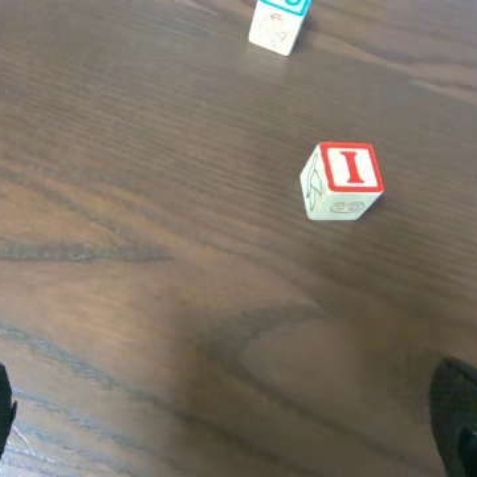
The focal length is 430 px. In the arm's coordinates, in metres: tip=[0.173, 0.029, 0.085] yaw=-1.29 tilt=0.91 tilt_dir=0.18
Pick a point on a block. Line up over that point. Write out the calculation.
Block: at (342, 184)
Spot straight below the gripper: (182, 423)
Error right in the picture ≈ 0.071 m
Error up in the picture ≈ 0.106 m
Picture right, in the arm's axes = (cos(yaw), sin(yaw)) = (cos(-1.29), sin(-1.29)) = (0.277, -0.961)
Picture up, in the arm's axes = (-sin(yaw), cos(yaw)) = (0.961, 0.277)
Move = error right × picture right + error up × picture up = 0.071 × (0.277, -0.961) + 0.106 × (0.961, 0.277) = (0.122, -0.039) m
New position = tip + move = (0.173, 0.029) + (0.122, -0.039) = (0.295, -0.010) m
Length of the move = √(0.122² + (-0.039)²) = 0.128 m
Already lined up (within 0.02 m)? 0.128 ≥ 0.02, so no
